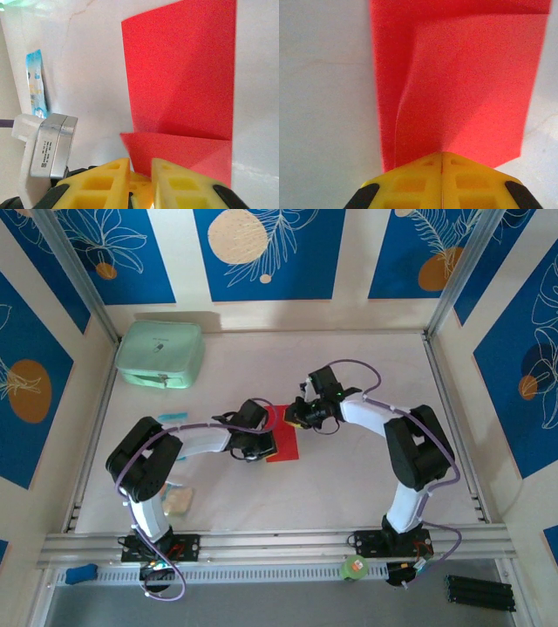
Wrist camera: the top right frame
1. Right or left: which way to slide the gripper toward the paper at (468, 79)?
right
